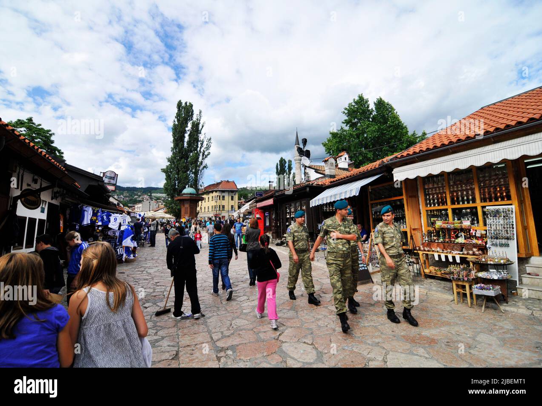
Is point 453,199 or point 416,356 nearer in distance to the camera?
point 416,356

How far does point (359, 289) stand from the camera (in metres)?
6.39

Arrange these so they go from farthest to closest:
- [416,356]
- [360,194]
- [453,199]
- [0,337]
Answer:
1. [360,194]
2. [453,199]
3. [416,356]
4. [0,337]

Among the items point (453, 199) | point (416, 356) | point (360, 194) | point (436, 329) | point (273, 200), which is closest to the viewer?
point (416, 356)

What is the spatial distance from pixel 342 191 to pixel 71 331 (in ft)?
31.1

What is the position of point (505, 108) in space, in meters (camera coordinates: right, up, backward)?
(6.35, 2.55, -6.64)

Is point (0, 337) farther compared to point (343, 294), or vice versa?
point (343, 294)

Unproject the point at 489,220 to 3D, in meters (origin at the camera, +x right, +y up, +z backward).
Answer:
(5.11, -0.40, -5.74)

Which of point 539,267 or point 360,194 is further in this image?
point 360,194

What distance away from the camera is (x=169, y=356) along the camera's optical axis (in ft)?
11.3

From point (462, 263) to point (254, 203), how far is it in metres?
18.8

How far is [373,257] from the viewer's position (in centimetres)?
849

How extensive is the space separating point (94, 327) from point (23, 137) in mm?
4813

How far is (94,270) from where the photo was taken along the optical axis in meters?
1.86

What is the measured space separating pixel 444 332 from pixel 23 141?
778 centimetres

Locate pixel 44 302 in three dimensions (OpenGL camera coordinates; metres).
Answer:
(-1.45, -0.64, -1.56)

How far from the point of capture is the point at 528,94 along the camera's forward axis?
7.14 metres

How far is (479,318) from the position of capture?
4292mm

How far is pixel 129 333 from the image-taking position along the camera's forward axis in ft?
6.19

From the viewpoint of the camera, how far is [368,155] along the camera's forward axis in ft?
83.2

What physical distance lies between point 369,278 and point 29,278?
6.70 metres

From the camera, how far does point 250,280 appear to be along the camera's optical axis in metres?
7.24

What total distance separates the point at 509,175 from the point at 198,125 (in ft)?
103
